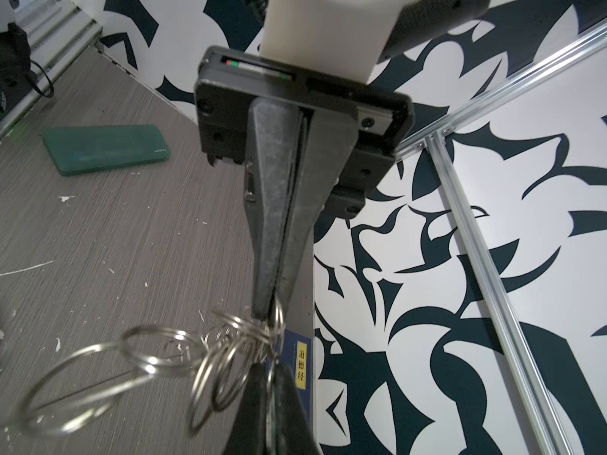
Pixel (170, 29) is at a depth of 53 cm.
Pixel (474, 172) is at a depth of 64 cm.
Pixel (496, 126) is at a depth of 65 cm.
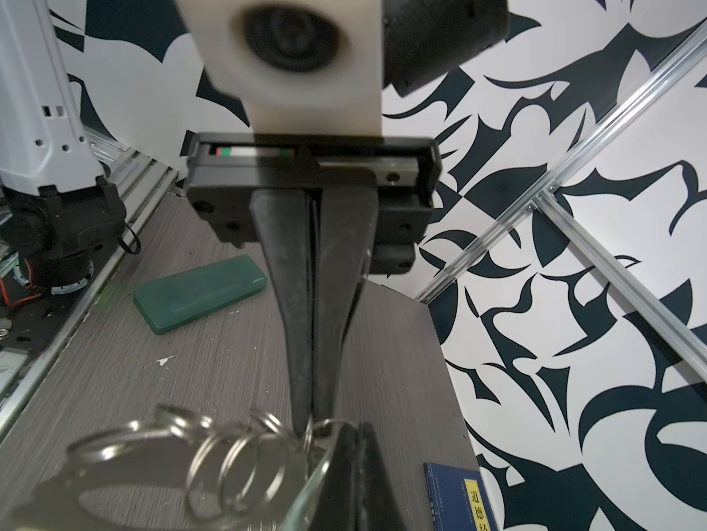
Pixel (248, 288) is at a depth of 53 cm.
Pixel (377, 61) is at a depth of 6 cm.
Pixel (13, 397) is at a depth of 30 cm.
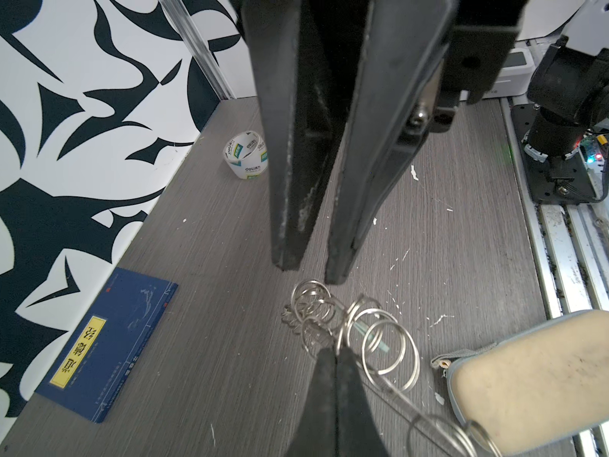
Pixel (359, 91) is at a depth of 7 cm.
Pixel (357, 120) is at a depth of 7 cm.
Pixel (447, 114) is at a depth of 10 cm.
